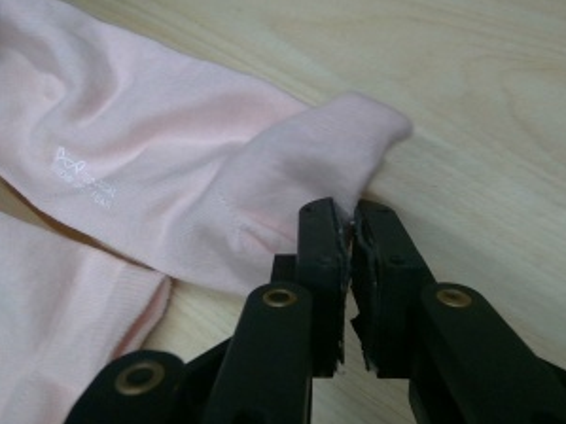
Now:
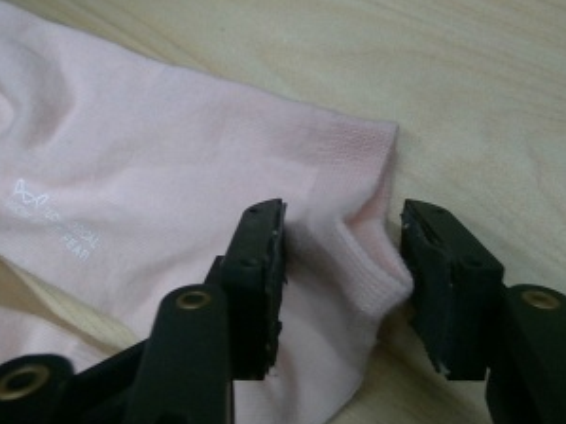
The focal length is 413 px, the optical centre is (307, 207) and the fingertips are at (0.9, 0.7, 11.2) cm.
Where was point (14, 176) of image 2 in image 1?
[56, 144]
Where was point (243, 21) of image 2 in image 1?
[256, 2]
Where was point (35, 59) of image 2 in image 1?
[89, 50]
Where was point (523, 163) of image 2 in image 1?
[497, 96]
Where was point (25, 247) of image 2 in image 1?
[66, 206]
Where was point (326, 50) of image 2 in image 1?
[327, 19]
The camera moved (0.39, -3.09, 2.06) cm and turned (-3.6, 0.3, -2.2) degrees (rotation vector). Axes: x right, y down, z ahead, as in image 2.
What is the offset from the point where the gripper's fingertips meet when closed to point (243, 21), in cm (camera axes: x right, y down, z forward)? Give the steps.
In image 1: (256, 2)
Lens distortion: small
With the camera's turn undone = (256, 2) rotated by (3.6, -0.3, 2.2) degrees = (261, -34)
Disparity in y = -34 - 21 = -55 px
Pixels from centre = -34 - 207 = -241 px
Depth = (focal length * move down - pixels from centre * move ahead) / disparity = (413 * (-3.09) - (-241) * 2.06) / (-55) = (-1276.17 - (-496.46)) / (-55) = -779.71 / (-55) = 14.2 cm
Right of the camera = (x - centre x) * depth / focal length = (243 - 307) * 14.2 / 413 = -2.2 cm
Down from the camera = (y - centre y) * depth / focal length = (21 - 207) * 14.2 / 413 = -6.4 cm
Offset = (right, down, depth) - fingertips = (-2.2, -6.4, 14.2) - (0.9, 0.7, 11.2) = (-3.1, -7.1, 3.0) cm
Between the fingers? no
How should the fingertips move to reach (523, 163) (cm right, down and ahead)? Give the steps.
In image 1: (497, 96)
Lens distortion: small
With the camera's turn undone = (497, 96) rotated by (3.6, -0.3, 2.2) degrees = (503, 76)
Disparity in y = 76 - 163 = -87 px
Pixels from centre = 76 - 207 = -131 px
Depth = (focal length * move down - pixels from centre * move ahead) / disparity = (413 * (-3.09) - (-131) * 2.06) / (-87) = (-1276.17 - (-269.86)) / (-87) = -1006.31 / (-87) = 11.6 cm
Right of the camera = (x - centre x) * depth / focal length = (523 - 307) * 11.6 / 413 = 6.1 cm
Down from the camera = (y - centre y) * depth / focal length = (163 - 207) * 11.6 / 413 = -1.2 cm
Offset = (right, down, depth) - fingertips = (6.1, -1.2, 11.6) - (0.9, 0.7, 11.2) = (5.2, -1.9, 0.4) cm
Between the fingers? no
